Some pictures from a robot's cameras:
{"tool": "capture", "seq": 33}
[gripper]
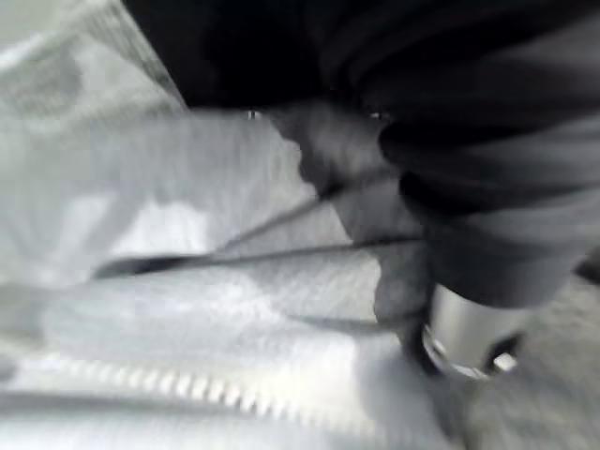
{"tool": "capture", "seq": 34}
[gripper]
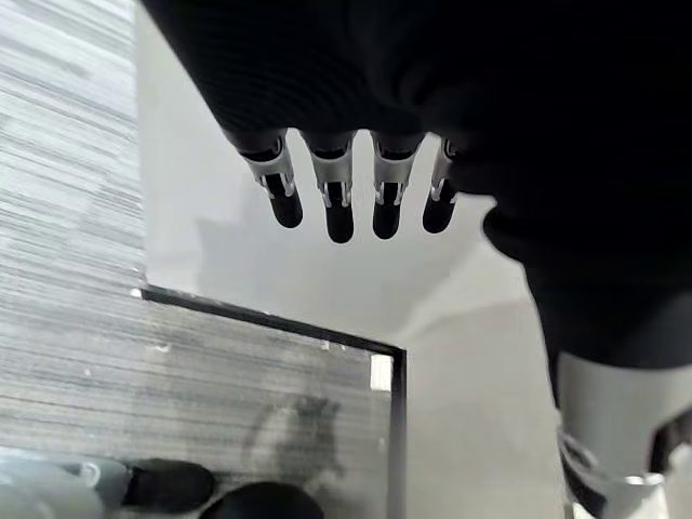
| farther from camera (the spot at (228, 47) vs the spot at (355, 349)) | The spot at (355, 349) |
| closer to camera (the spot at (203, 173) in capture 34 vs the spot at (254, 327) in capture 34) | The spot at (203, 173) in capture 34 |
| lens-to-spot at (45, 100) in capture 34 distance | 0.75 m |
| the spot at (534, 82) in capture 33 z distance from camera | 0.09 m |
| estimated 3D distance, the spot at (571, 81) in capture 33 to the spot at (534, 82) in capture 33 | 0.01 m |
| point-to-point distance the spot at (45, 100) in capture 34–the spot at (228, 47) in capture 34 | 1.01 m |
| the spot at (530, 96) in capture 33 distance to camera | 0.10 m |
